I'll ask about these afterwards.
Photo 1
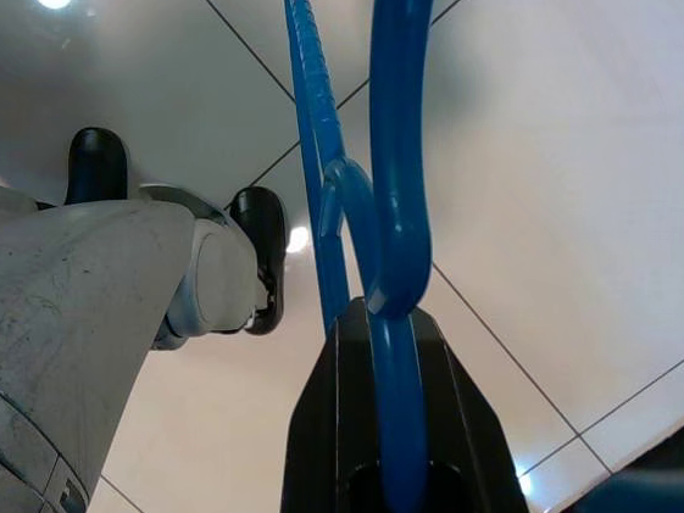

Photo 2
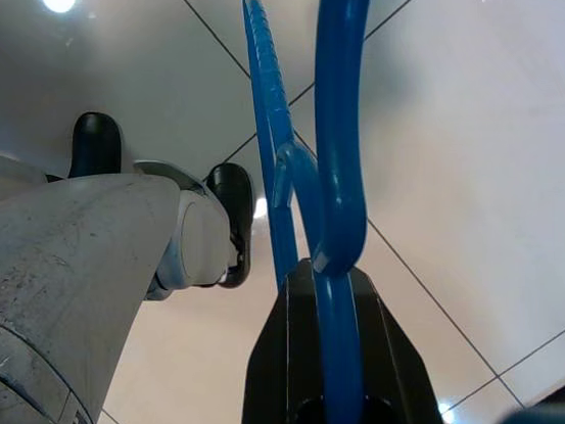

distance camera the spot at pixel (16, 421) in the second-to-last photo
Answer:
The spot at pixel (16, 421) in the second-to-last photo sits about 12.0 centimeters away.
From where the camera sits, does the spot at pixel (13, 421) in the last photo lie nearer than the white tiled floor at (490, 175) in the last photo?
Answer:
Yes
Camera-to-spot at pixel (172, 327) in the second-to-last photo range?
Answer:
The spot at pixel (172, 327) in the second-to-last photo sits about 28.9 centimeters away.
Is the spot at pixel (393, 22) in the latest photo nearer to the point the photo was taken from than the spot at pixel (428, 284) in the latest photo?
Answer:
Yes
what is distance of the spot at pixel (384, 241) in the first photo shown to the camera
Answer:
Looks like 6.4 centimeters.
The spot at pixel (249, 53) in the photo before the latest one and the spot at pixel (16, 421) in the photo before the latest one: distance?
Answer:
Approximately 53.0 centimeters.
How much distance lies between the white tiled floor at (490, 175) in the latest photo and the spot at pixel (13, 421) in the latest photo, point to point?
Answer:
Estimated: 64.1 centimeters.
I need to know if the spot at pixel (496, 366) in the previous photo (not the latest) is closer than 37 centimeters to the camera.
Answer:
No
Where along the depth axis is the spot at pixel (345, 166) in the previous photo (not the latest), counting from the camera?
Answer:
Approximately 9.6 centimeters.
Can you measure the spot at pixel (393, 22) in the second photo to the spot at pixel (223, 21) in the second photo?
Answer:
Looks like 23.7 centimeters.
